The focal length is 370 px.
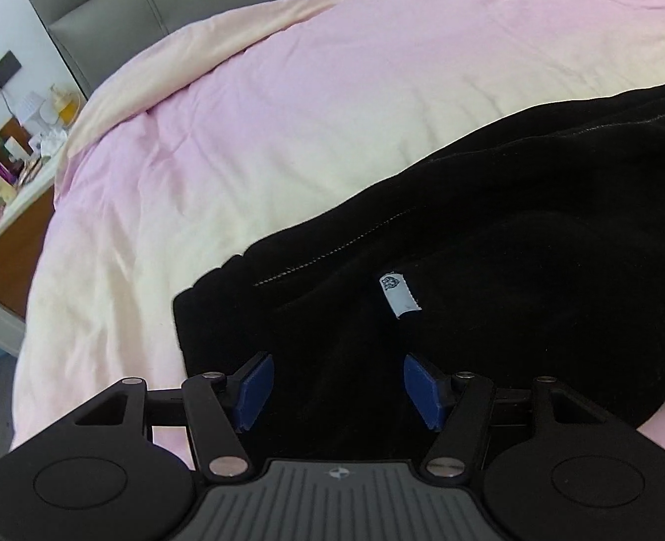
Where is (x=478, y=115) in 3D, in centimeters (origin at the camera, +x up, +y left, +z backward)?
(15.8, -14.8, -33.8)

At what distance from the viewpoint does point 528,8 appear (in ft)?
1.33

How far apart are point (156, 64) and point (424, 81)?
0.46m

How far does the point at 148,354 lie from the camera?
0.993 feet

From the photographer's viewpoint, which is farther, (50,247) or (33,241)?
(33,241)

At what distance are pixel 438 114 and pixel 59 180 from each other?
26.80 inches

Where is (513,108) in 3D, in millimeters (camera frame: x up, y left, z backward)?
(169, -187, -331)

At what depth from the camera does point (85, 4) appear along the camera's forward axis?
65.4 centimetres

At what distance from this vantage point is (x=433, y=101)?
364 mm

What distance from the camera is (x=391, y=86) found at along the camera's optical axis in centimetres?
39.4

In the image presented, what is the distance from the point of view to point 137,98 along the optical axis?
52.9 centimetres

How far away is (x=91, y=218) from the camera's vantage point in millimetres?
426

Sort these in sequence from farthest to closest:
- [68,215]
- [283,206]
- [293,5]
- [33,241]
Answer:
1. [33,241]
2. [293,5]
3. [68,215]
4. [283,206]

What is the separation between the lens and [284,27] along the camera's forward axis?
0.55m

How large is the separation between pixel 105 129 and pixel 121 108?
0.154ft

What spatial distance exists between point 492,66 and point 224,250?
36.8cm

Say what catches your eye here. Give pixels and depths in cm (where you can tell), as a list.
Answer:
- pants (510, 262)
- bed (237, 113): 46.2 cm
- white care label (401, 293)
- cluttered counter (14, 198)
- grey headboard (103, 4): 66.3 cm

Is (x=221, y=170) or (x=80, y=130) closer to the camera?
(x=221, y=170)
